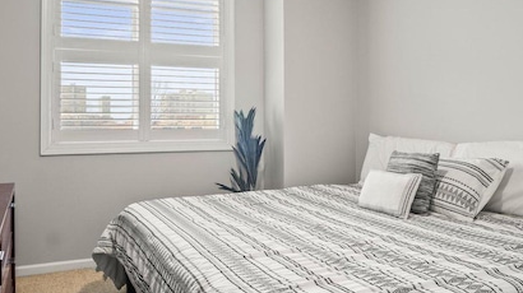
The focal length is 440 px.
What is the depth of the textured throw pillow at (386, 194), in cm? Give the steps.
Opposite edges: (362, 182), (414, 197)
Actual size ≈ 30.4 cm
Size in the image = √((414 - 362)² + (197 - 182)²) = 54 px
Depth = focal length · actual size / size in the image = 440 · 30.4 / 54 = 247.7 cm
